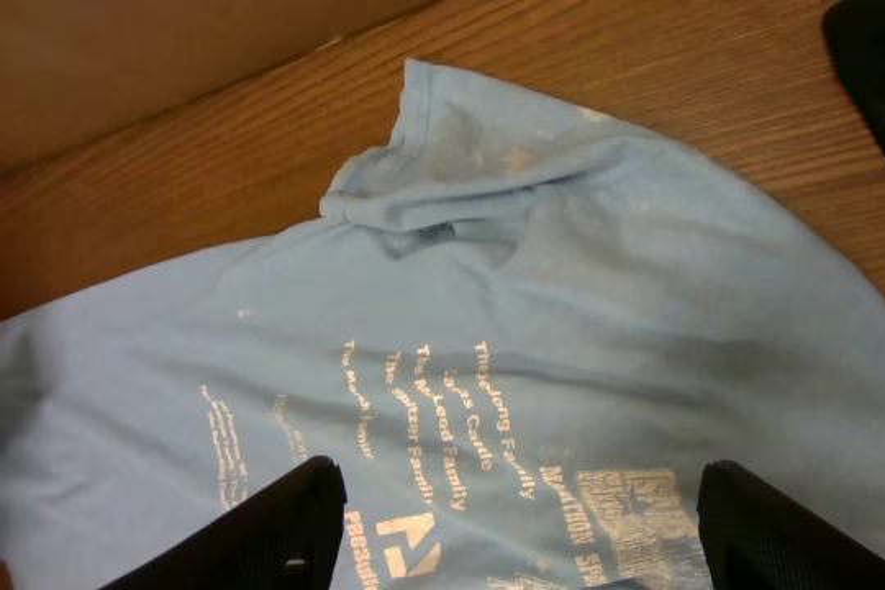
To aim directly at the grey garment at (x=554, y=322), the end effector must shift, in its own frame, down.
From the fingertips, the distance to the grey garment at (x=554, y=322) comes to 0.215 meters.
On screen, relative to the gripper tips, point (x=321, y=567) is lower.
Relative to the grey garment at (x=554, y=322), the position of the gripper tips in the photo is lower.
